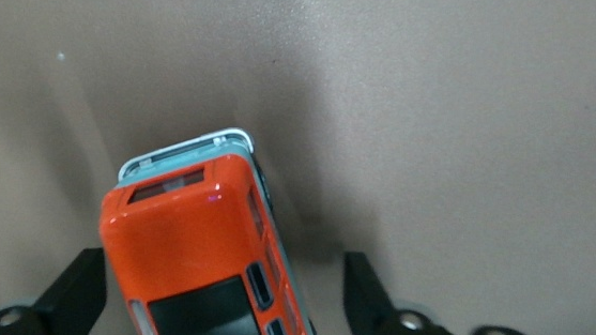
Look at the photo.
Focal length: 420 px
sideways offset of the bus from fingertips (centimeters; count right as positive)	-0.5
the bus depth estimate (centimeters)	11.1
